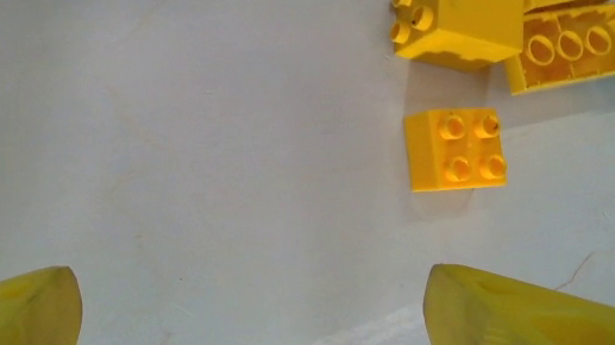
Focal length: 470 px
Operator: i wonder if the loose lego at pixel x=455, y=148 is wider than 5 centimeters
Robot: no
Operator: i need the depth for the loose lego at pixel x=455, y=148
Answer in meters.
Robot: 0.181 meters
